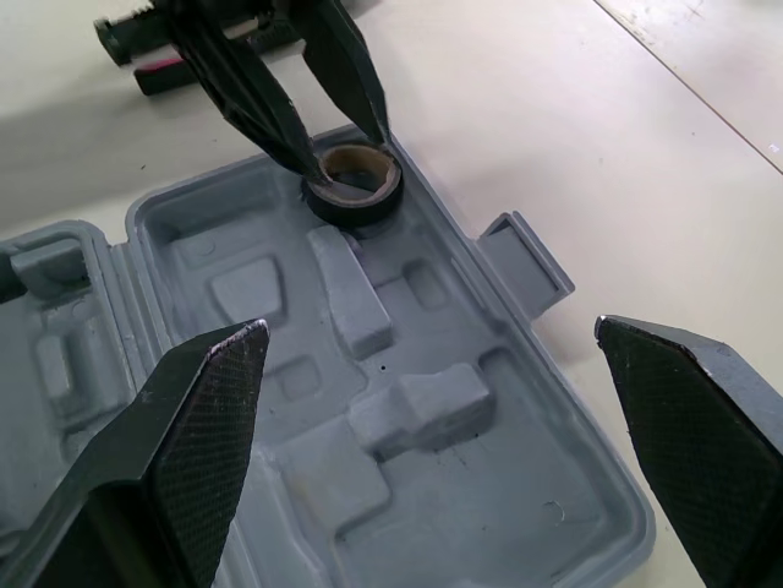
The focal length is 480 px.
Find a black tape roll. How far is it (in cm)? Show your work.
Position in the image: (362, 195)
Opposite edges: (304, 185), (403, 185)
Span in pixels = 403 - 304 = 99 px
Physical span ≈ 4.2 cm
Depth = focal length · physical span / span in pixels = 480 · 4.2 / 99 = 20.4 cm
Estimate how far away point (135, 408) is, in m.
0.07
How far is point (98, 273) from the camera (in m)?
0.18
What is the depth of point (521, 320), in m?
0.18
